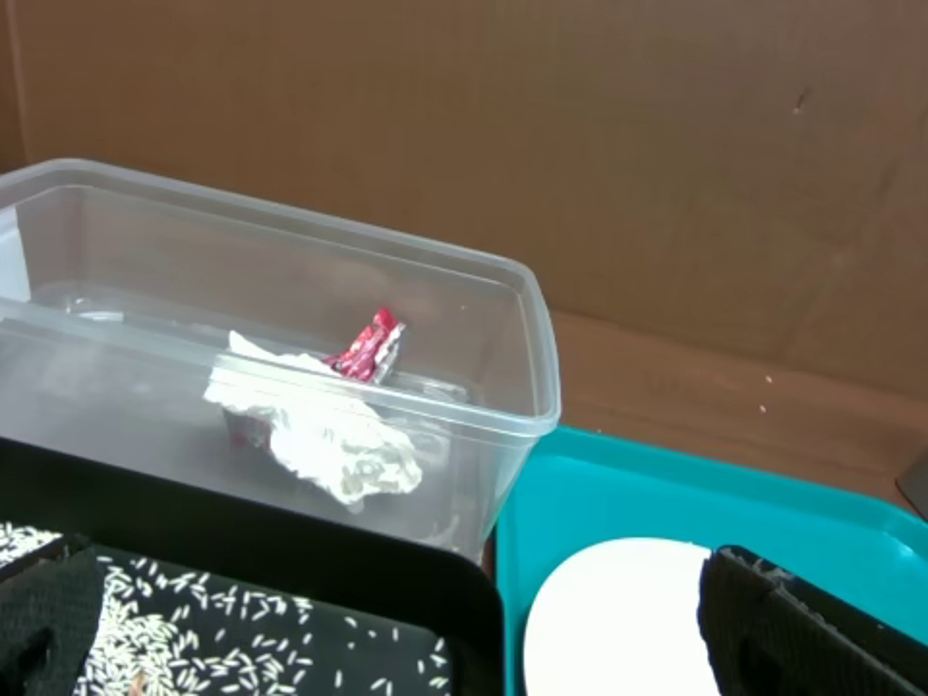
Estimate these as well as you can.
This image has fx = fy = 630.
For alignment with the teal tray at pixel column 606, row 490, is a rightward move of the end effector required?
yes

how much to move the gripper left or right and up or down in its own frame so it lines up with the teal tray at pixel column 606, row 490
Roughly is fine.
You'd move 13 cm to the right and 18 cm down.

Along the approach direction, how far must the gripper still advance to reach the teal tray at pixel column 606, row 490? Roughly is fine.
Around 24 cm to go.

